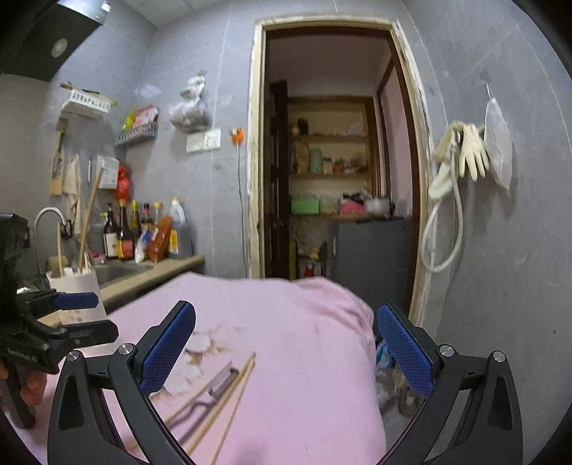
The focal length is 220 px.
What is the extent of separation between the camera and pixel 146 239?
2.606 feet

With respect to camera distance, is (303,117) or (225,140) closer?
(225,140)

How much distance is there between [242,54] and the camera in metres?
0.761

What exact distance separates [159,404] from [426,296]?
95.2 centimetres

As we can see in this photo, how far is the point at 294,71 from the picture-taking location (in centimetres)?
168.7

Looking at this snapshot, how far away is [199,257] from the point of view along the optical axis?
2.918ft

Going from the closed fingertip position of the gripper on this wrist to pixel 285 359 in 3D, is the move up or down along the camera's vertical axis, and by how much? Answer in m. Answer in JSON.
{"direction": "down", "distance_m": 0.127}

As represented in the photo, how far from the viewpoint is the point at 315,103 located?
6.203 feet

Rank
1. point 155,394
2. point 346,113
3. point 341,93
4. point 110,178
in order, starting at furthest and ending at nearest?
point 346,113
point 341,93
point 110,178
point 155,394

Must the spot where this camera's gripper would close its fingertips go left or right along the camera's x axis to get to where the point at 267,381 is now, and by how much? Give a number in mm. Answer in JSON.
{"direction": "left", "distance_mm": 21}

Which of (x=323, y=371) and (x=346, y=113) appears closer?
(x=323, y=371)

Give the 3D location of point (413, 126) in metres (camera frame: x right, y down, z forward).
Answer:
(0.566, -0.490, 0.749)

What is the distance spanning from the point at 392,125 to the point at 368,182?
25.58 inches

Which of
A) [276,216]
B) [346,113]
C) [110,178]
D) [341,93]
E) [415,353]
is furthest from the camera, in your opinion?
[346,113]

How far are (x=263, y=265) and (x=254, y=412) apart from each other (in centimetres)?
75.4

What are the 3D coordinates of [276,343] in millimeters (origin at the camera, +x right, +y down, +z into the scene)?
(-10, 158, 306)

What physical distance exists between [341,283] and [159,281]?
0.918 metres

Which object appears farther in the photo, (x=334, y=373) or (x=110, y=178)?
(x=110, y=178)

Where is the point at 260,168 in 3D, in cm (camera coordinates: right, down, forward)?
(-9.5, -28.3, 85.4)

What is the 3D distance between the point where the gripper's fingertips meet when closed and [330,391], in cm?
15.8

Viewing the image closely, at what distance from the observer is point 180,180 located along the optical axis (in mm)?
889

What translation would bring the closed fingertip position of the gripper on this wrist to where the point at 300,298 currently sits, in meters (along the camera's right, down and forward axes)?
(0.033, 0.087, 0.315)

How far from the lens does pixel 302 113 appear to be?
2.005 m

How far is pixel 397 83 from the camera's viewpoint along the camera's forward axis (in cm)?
113.2

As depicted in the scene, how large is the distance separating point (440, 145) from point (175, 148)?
1109 millimetres

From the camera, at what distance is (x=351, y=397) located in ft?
0.600

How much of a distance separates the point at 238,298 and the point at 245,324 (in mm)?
107
